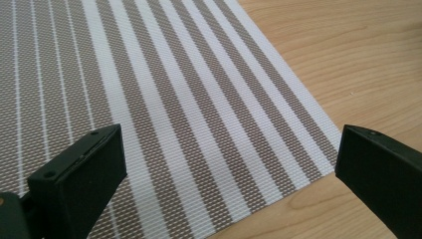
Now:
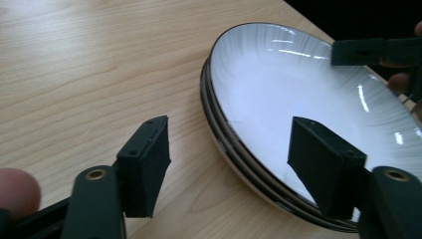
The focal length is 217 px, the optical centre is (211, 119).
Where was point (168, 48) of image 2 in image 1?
[392, 18]
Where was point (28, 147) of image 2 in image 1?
[344, 64]
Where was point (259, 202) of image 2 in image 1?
out of view
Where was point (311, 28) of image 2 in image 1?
out of view
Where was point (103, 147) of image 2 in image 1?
[382, 73]
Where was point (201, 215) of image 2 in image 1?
out of view
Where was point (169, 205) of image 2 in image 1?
out of view
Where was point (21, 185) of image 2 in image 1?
on the gripper
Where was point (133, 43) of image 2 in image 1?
[368, 12]
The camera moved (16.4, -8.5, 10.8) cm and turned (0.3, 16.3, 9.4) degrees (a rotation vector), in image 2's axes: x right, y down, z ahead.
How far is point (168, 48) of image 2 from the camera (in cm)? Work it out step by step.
Same point in image 1: (392, 18)
Lens distortion: small
Corrected for the turn = (392, 18) rotated by (-0.3, -16.3, -9.4) degrees = (291, 16)
Parallax in x = 291 - 168 = 123 px
Pixels from centre = 291 - 211 = 80 px
Depth = (focal length · move right - pixels from centre · move ahead) / parallax = (217 · 16.4 - 80 · 10.8) / 123 = (3558.8 - 864) / 123 = 2694.8 / 123 = 21.9 cm
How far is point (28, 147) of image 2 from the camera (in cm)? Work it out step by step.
Same point in image 1: (344, 64)
Lens distortion: small
Corrected for the turn = (344, 64) rotated by (-0.3, -16.3, -9.4) degrees = (261, 57)
Parallax in x = 261 - 28 = 233 px
Pixels from centre = 261 - 211 = 50 px
Depth = (focal length · move right - pixels from centre · move ahead) / parallax = (217 · 16.4 - 50 · 10.8) / 233 = (3558.8 - 540) / 233 = 3018.8 / 233 = 13.0 cm
